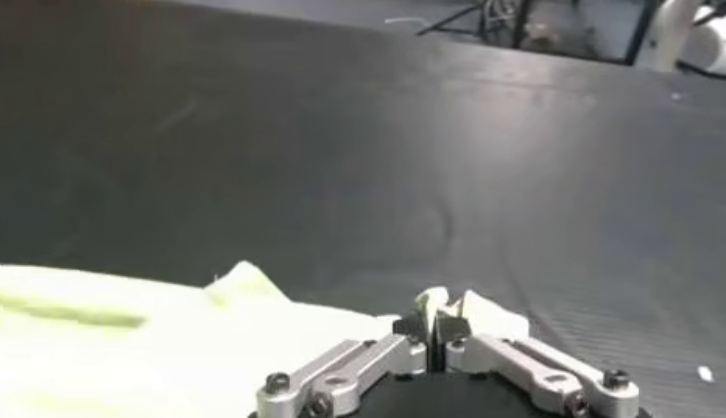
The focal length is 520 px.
If I'm looking through this camera, how far away is the shirt @ <75, 375>? Reply in plain English. The scene depth at the shirt @ <75, 375> is 20.5 cm.
How far is it from the spot at <637, 216> over to the shirt @ <75, 375>? Reply in plain English. The shirt @ <75, 375> lies at a distance from the spot at <637, 216> of about 29.2 cm.
Calculate the distance from the spot at <189, 94> to the spot at <609, 326>. Reply in plain English. The distance separating the spot at <189, 94> and the spot at <609, 326> is roughly 30.7 cm.
what depth is the spot at <14, 166> at
Reply in plain English. The camera's distance to the spot at <14, 166> comes out to 30.4 cm.
Tell me how far into the scene the spot at <387, 208> sits, measured from the camera. Reply in plain English. Along the camera's viewing axis, the spot at <387, 208> is 28.9 cm out.
From this vantage point, how far off is the spot at <637, 216>? Reply in plain English. The spot at <637, 216> sits 29.0 cm from the camera.
how much further is the spot at <28, 22> than the spot at <609, 326> from the cam
Reply in plain English. Depth-wise, the spot at <28, 22> exceeds the spot at <609, 326> by 21.1 cm.
If I'm looking through this camera, how far away is the spot at <189, 94>? Reply in plain English. The spot at <189, 94> lies at roughly 37.0 cm from the camera.
